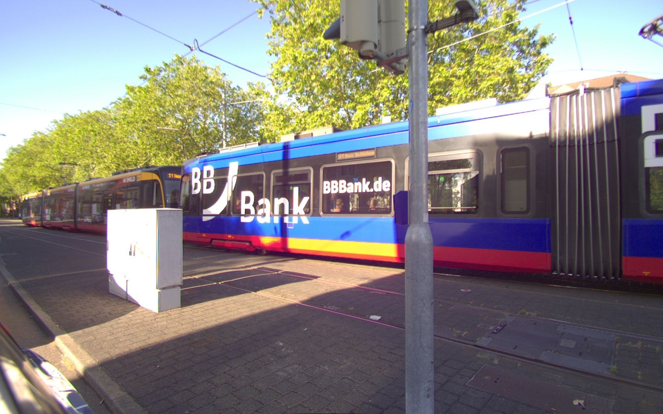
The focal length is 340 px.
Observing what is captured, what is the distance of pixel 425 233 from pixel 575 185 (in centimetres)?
263

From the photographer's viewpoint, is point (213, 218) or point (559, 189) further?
point (213, 218)

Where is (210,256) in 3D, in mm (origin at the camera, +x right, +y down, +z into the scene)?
(-3593, 1524, 10711)

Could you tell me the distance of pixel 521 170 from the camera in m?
6.07

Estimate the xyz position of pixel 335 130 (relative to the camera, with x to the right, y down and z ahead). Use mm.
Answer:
(240, -1912, 9047)

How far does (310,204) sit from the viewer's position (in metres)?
8.92

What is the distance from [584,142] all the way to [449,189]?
3.12 metres

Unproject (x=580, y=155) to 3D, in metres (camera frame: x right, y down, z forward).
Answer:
(4.19, -0.81, 5.67)

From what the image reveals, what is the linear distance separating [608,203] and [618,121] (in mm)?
1236

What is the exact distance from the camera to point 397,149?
7.45 m

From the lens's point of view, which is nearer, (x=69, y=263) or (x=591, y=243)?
(x=591, y=243)

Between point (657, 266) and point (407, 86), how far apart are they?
5721 millimetres

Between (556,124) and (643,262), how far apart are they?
243cm

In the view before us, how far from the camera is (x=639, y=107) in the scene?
5258 millimetres

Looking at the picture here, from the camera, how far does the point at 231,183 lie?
10.5m

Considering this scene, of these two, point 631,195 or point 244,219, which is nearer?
point 631,195

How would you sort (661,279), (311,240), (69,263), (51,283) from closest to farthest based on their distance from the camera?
1. (661,279)
2. (51,283)
3. (311,240)
4. (69,263)

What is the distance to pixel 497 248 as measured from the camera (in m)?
6.25

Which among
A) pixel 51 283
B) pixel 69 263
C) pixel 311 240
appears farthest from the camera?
pixel 69 263

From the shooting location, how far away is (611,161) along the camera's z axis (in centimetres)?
541

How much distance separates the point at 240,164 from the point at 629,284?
9607 millimetres

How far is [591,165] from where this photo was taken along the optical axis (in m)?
5.57

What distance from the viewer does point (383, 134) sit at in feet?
25.2
